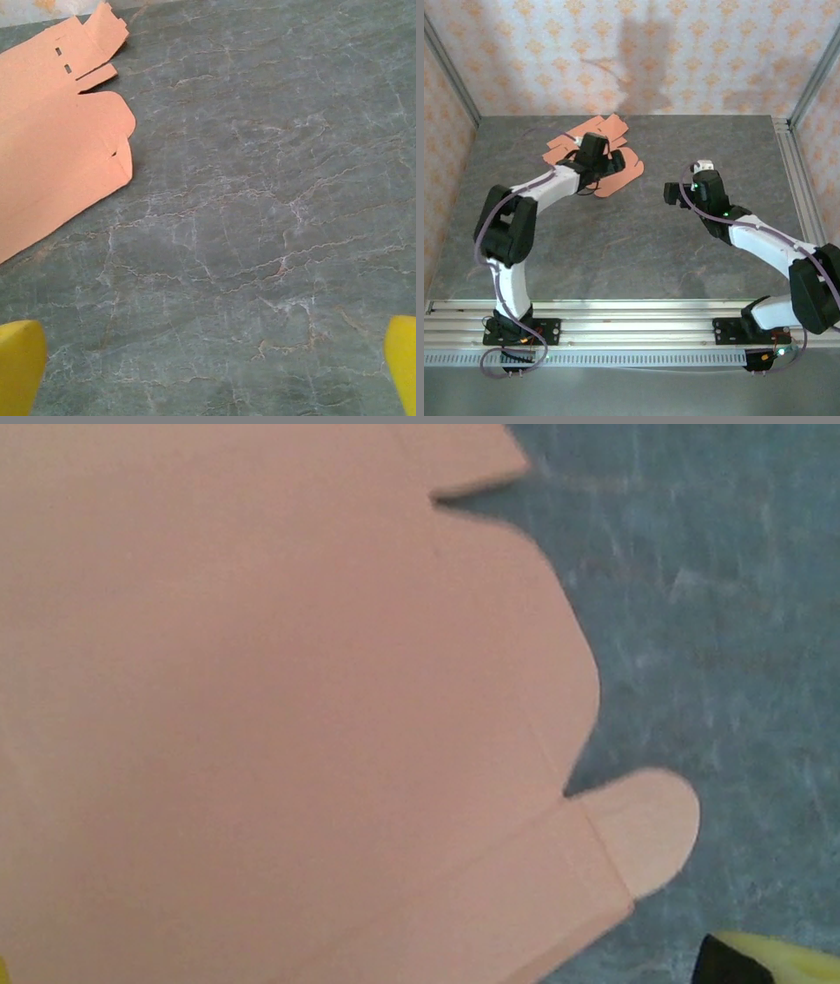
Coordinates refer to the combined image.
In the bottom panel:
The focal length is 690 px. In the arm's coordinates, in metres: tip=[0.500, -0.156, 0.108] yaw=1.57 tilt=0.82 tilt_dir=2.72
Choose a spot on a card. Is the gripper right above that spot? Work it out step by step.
Card: pixel (227, 732)
Where the gripper would land: (215, 944)
Gap right in the picture ≈ 0.001 m
Gap up in the picture ≈ 0.054 m
Picture right, in the arm's axes = (cos(yaw), sin(yaw)) = (cos(1.57), sin(1.57)) = (0.001, 1.000)
Picture up, in the arm's axes = (-sin(yaw), cos(yaw)) = (-1.000, 0.001)
Move = gap right × picture right + gap up × picture up = 0.001 × (0.001, 1.000) + 0.054 × (-1.000, 0.001) = (-0.054, 0.001) m
New position = tip + move = (0.500, -0.156) + (-0.054, 0.001) = (0.446, -0.155) m
Distance to move = √((-0.054)² + 0.001²) = 0.054 m
Lined up (within 0.02 m)? 0.054 ≥ 0.02, so no
